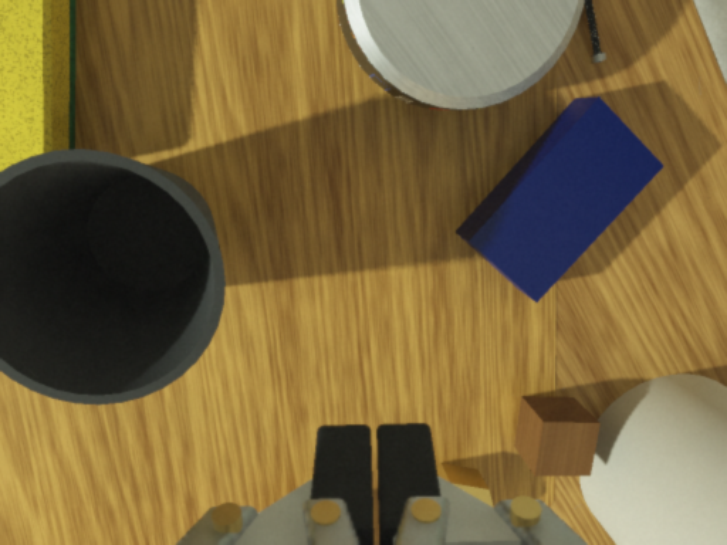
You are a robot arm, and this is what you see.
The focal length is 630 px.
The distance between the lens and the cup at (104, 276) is 24 cm.
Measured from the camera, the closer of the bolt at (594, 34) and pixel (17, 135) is pixel (17, 135).
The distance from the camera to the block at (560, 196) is 24 cm.
